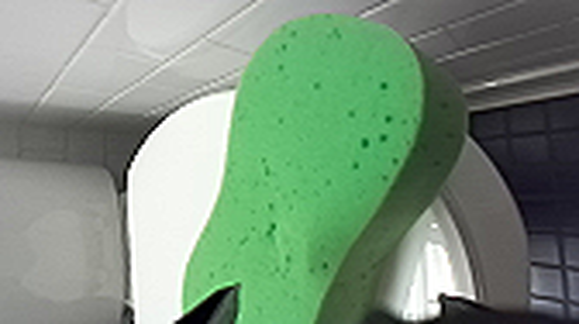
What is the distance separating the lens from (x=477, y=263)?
16.6 centimetres

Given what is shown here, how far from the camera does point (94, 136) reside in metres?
0.652

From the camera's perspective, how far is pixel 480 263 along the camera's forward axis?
0.170 metres

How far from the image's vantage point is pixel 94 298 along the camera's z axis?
1.617 ft

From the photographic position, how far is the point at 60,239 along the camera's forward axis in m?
0.472

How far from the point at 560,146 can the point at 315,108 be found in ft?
1.749

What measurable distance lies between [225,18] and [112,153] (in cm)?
54.4

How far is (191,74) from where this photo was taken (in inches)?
14.45

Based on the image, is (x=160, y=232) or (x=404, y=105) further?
(x=160, y=232)

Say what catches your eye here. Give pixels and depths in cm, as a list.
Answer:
- white lid (174, 215): 37.8 cm
- sponge (329, 174): 13.8 cm

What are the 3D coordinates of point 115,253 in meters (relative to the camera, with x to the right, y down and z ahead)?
(-0.287, 0.154, 0.519)

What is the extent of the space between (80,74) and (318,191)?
0.353 m

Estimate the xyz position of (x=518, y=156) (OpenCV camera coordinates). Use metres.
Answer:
(0.400, -0.013, 0.504)

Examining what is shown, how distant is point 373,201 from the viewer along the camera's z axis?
0.123 meters

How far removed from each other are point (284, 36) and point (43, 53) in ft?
0.929

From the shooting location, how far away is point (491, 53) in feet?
1.106

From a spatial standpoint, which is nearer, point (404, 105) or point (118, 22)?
point (404, 105)

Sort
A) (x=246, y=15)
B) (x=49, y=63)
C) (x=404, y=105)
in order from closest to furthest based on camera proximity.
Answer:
(x=404, y=105) → (x=246, y=15) → (x=49, y=63)
